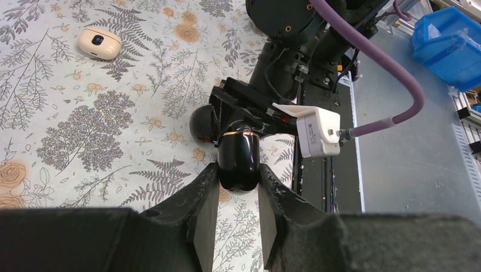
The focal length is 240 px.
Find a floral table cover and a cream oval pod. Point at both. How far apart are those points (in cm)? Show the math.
Floral table cover: pixel (99, 150), depth ≈ 30.8 cm
Cream oval pod: pixel (99, 42), depth ≈ 34.6 cm
Gap across the image ≈ 15.4 cm
Depth gap = 34.6 − 30.8 = 3.8 cm
Straight-line distance = √(gap across the image² + depth gap²) = √(15.4² + 3.8²) = 15.9 cm
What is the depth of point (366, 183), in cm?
44.5
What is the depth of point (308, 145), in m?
0.232
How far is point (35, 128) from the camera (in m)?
0.292
